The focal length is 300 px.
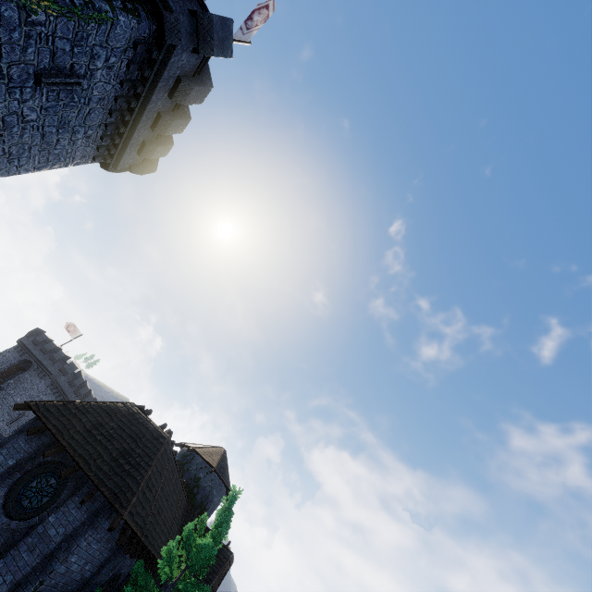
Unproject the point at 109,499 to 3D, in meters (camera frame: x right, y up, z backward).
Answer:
(-6.87, -7.49, -10.91)

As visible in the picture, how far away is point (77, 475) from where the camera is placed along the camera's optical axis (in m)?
11.8

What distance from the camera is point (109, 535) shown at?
37.7ft

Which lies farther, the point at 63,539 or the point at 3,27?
the point at 63,539

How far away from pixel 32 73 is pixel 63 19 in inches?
94.7

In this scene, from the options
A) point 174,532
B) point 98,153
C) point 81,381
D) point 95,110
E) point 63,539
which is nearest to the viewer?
point 63,539

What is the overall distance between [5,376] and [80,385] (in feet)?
30.0

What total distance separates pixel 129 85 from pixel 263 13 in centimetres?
778

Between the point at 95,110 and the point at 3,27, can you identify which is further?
the point at 95,110

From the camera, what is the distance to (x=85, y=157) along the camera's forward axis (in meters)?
16.7

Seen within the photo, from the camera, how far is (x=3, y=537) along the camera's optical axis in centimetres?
1020

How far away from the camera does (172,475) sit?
16.5m

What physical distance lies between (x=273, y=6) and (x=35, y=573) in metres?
25.1

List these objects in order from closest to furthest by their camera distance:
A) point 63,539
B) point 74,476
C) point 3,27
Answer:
1. point 3,27
2. point 63,539
3. point 74,476

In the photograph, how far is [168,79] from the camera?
44.1ft

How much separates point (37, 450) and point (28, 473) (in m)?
0.81

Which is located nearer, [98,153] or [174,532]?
[98,153]

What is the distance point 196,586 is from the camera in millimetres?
11773

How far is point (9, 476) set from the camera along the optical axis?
37.6 feet

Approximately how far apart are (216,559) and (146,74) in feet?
93.0

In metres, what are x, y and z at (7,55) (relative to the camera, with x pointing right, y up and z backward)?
(-9.16, 7.63, -9.41)

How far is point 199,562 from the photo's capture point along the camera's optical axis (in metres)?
12.3

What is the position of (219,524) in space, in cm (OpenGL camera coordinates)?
(-354, -1059, -1375)
